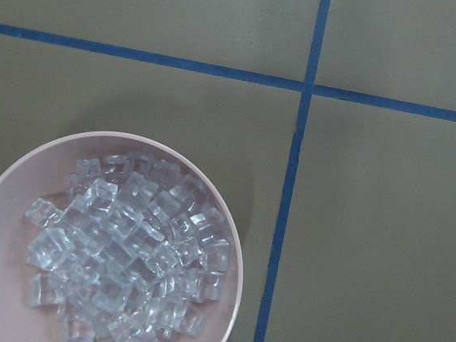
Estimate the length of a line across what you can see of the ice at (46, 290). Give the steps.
Actual size ≈ 2.5 cm
Edges: (46, 274), (46, 304)
Size in the image = 304 - 274 = 30 px
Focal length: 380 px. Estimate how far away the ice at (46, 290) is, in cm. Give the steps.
Depth = focal length × actual size / size in the image = 380 × 2.5 / 30 = 31.7 cm
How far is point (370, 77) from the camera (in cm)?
36.7
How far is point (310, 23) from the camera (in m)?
0.370
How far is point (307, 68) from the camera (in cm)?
36.8
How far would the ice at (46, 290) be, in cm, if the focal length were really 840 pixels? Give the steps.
Depth = focal length × actual size / size in the image = 840 × 2.5 / 30 = 70.0 cm
